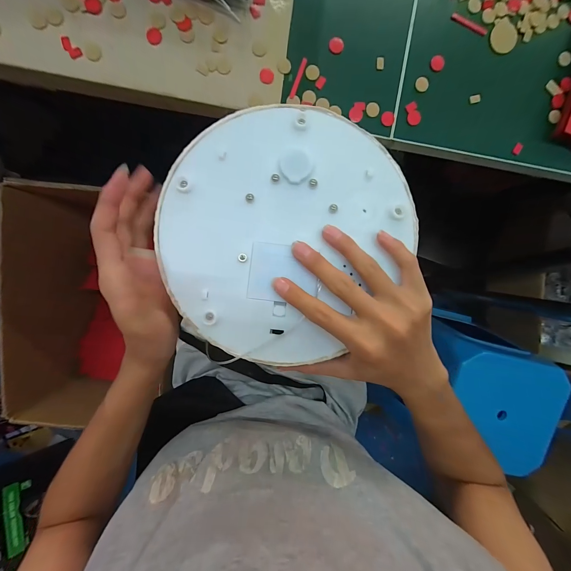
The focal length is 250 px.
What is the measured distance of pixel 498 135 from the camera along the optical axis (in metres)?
0.27

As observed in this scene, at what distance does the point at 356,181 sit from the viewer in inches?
8.41

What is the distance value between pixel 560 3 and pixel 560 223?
1.991 ft

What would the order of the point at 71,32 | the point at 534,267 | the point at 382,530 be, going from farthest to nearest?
the point at 534,267 > the point at 71,32 > the point at 382,530

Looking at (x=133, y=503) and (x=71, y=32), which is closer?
(x=133, y=503)

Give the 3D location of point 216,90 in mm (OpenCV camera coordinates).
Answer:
(-67, -190, 247)

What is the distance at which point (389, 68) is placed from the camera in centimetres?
25.8

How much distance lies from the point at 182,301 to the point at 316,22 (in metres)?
0.29

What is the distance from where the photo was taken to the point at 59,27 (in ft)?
0.76

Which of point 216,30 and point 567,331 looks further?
point 567,331

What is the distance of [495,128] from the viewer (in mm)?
271

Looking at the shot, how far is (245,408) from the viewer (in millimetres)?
344

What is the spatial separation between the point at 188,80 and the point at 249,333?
248 millimetres

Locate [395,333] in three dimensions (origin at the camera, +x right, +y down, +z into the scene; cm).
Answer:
(7.8, 3.4, 18.2)

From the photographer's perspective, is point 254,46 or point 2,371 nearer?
point 254,46

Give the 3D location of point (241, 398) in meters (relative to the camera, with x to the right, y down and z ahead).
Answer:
(-0.064, 0.167, 0.376)

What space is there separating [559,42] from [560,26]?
0.052 feet

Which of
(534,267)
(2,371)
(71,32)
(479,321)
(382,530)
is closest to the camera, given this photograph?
(382,530)

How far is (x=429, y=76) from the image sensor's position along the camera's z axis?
261 mm

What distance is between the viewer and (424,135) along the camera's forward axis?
0.875 feet

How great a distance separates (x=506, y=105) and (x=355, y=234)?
23.4cm

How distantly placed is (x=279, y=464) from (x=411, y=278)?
22.0cm

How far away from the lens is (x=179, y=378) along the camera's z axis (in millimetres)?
454
